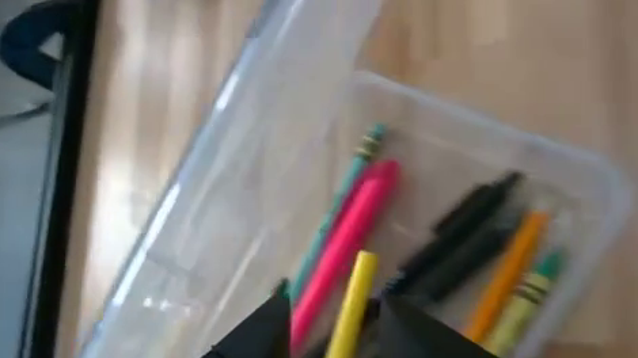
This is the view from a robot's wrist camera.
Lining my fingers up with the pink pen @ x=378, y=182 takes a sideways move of 0.025 m to the right.
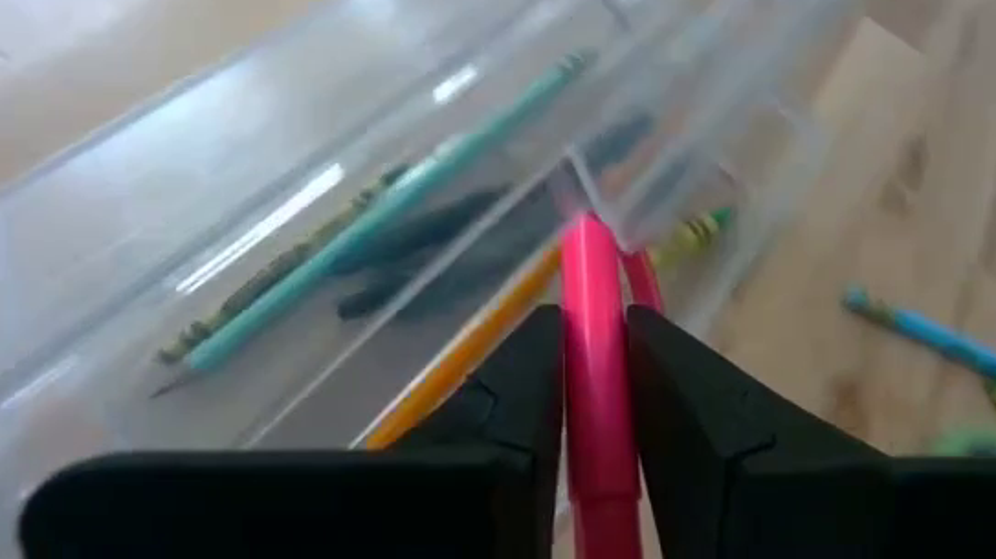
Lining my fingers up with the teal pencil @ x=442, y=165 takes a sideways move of 0.047 m to the left.
